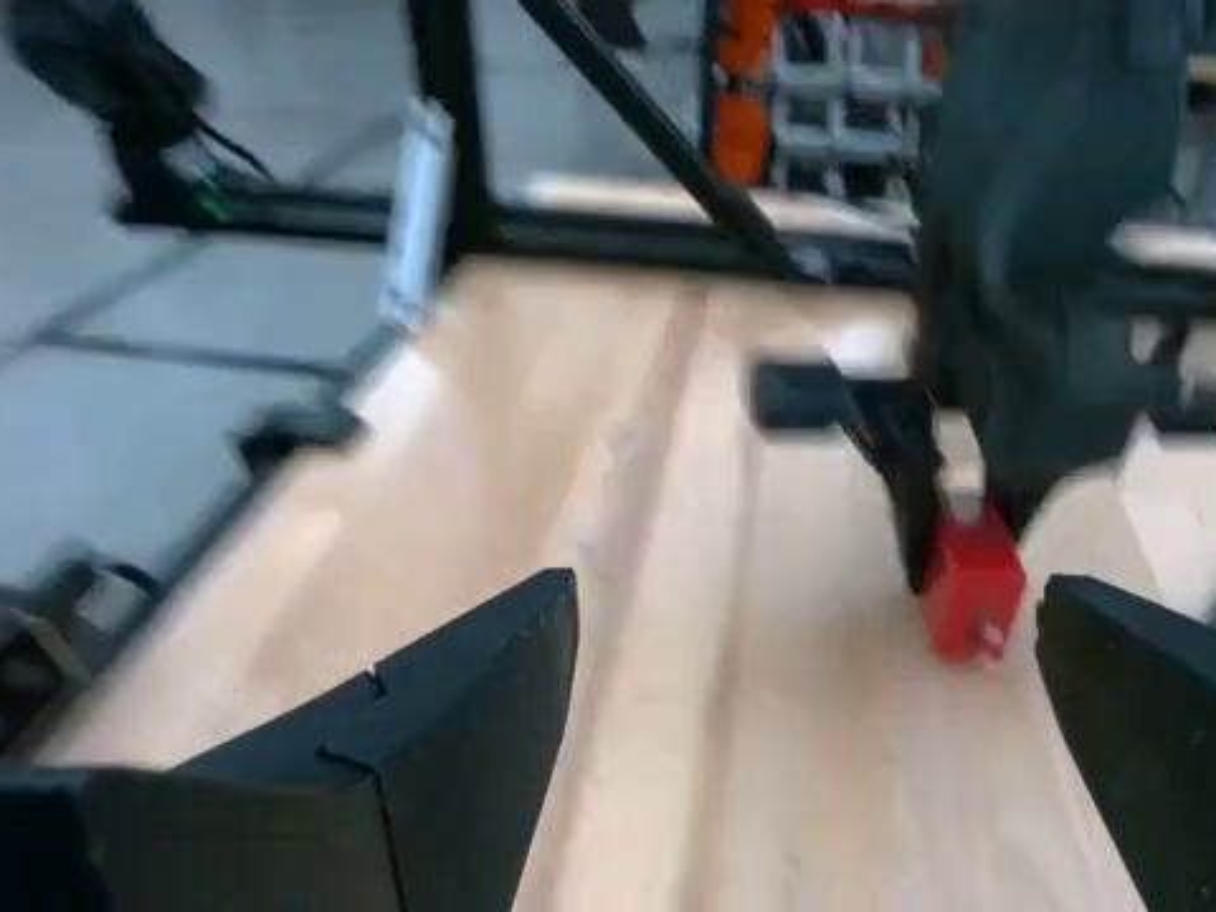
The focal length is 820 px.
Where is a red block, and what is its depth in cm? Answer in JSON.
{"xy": [976, 578], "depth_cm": 30.7}
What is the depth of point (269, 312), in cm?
214.1
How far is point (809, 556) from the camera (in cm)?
37.3
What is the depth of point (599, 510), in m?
0.39
